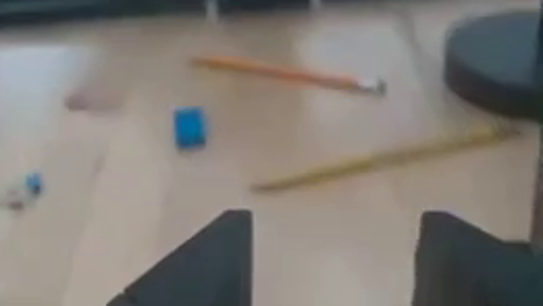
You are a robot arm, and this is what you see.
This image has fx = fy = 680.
Is point (142, 142) nearer to the camera than point (38, 259), or the other way round?
Between point (38, 259) and point (142, 142), the lens is nearest to point (38, 259).

Are the camera and point (479, 19) separated by more than 400 mm? (yes/no)
Yes

Depth estimate for point (325, 234), please. Report lengths in millimetres.
In camera coordinates, point (325, 234) has a depth of 392 mm.

Let me check the distance from point (11, 84) to point (471, 209). Report lengths in millimetres.
The real-world distance between point (11, 84) and point (471, 209) is approximately 406 mm.

